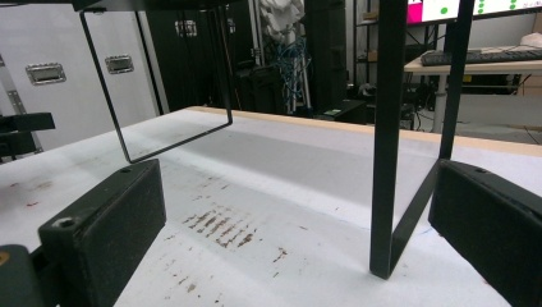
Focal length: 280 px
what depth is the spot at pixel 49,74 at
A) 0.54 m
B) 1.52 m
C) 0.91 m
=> B
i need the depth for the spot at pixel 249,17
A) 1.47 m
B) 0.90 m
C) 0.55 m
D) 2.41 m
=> D
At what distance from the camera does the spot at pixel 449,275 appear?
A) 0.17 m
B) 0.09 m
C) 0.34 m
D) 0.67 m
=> A
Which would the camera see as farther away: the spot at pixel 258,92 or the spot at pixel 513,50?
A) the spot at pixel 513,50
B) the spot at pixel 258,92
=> B
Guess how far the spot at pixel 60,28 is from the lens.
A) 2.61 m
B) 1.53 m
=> B
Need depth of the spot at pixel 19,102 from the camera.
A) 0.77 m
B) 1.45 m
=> B
